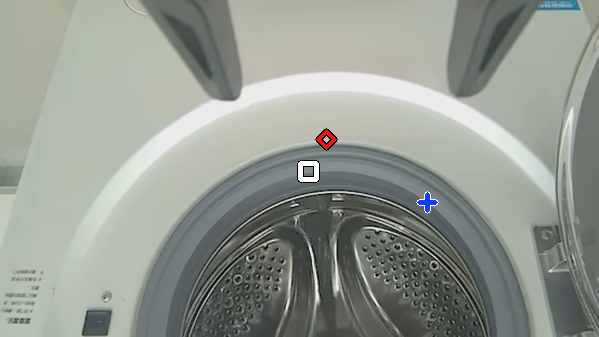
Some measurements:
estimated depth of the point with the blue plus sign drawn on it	48.4 cm.
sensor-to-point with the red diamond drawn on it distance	52.4 cm.
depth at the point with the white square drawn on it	51.1 cm.
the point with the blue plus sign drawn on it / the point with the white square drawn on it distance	11.7 cm.
